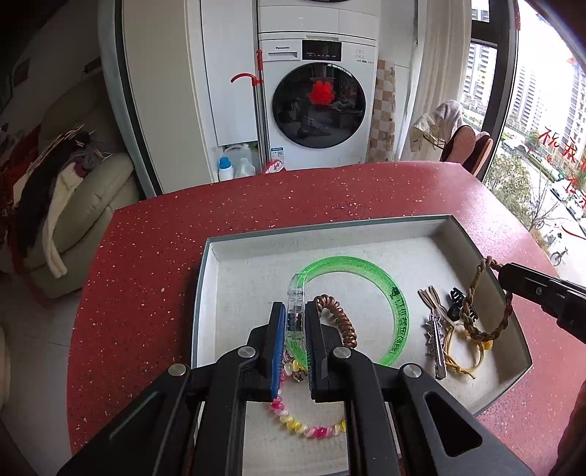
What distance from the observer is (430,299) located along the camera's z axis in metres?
0.192

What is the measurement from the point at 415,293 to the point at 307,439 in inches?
6.51

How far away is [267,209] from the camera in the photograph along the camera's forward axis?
29.5cm

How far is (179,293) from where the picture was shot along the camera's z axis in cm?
21.0

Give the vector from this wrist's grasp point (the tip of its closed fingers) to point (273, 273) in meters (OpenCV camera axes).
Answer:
(-0.021, -0.012, 0.091)

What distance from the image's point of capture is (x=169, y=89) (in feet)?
1.887

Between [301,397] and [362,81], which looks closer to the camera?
[301,397]

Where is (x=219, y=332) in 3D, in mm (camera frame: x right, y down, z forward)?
(-67, 72, 180)

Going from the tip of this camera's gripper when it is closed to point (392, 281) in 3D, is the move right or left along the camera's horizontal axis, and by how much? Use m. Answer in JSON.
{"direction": "right", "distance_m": 0.059}

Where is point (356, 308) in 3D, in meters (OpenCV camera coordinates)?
(0.055, 0.052, 0.193)

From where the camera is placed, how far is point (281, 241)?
224 mm

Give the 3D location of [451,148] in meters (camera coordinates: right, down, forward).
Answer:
(0.628, -0.410, 0.682)

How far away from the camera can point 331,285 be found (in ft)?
0.690

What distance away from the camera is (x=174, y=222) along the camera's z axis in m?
0.285

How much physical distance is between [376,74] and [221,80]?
2.681ft

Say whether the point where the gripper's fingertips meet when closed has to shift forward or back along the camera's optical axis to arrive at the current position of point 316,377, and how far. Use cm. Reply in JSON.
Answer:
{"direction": "back", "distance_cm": 6.0}

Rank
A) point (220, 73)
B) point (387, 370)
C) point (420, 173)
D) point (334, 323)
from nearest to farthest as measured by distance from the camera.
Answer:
point (387, 370) < point (334, 323) < point (420, 173) < point (220, 73)

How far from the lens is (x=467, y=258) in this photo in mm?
208

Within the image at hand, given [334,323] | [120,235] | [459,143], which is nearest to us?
[334,323]

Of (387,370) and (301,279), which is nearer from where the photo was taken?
(387,370)

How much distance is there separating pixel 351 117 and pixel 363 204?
100.4 cm

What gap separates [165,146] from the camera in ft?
2.447

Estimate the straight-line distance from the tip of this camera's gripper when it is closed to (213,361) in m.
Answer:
0.093

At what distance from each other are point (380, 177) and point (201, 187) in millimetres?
301

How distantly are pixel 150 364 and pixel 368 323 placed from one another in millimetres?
203

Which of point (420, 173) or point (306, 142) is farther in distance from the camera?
point (306, 142)
